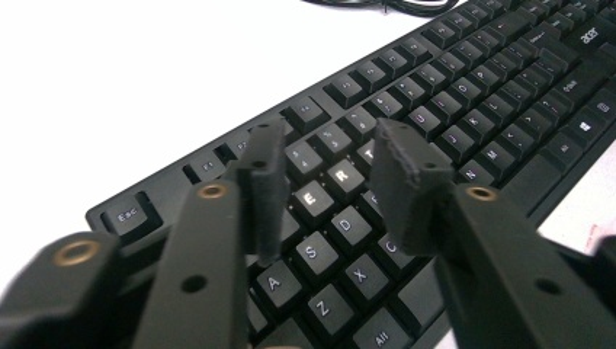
Point <209, 79> is how far from the camera? Round it.
Answer:
20 centimetres.
Who's closer to the camera, point <276, 186> or point <50, 32>?
Answer:
Point <276, 186>.
does the camera sit more than 8 centimetres from point <571, 140>
Return a boolean.
Answer:
True
How far from the camera would you say point <464, 277> is? Round it.
Answer:
7 centimetres.
How far from the camera would you say point <83, 54> is? Round it.
Answer:
20 centimetres.
What depth does the camera see point <112, 13> at? Round it.
Answer:
22 centimetres.
